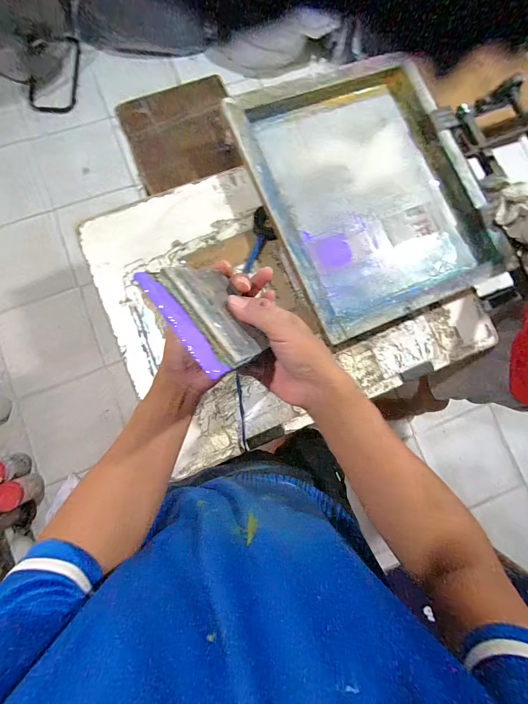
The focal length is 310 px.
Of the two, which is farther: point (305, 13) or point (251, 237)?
point (305, 13)

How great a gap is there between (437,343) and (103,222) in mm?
804

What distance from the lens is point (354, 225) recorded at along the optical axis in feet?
2.32

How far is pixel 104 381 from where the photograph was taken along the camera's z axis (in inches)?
57.49

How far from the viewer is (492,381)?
786mm

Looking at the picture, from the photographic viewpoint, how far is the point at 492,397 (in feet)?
2.59

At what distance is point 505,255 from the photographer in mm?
692

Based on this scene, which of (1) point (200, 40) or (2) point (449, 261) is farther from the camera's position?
(1) point (200, 40)

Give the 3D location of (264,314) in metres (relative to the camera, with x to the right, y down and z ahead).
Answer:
(0.001, -0.037, 0.301)

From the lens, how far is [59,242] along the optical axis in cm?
154.0

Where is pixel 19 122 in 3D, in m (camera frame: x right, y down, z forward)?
(-1.248, -1.172, 1.571)

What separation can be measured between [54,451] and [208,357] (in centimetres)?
150.2

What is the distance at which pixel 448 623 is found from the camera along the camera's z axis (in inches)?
10.83

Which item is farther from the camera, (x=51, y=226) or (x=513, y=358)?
(x=51, y=226)

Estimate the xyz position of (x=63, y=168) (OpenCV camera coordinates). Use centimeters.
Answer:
(-100.1, -91.9, 154.0)

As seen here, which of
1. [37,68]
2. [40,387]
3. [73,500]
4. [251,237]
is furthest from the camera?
[37,68]

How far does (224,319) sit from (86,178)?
69.40 inches

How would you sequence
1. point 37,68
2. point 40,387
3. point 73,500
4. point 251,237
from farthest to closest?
point 37,68 → point 40,387 → point 251,237 → point 73,500

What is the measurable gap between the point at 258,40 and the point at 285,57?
164 mm

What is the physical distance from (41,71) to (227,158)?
1.62 metres

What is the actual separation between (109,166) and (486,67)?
1929 mm

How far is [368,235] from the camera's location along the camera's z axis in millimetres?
711

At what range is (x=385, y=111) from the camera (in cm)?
74.1
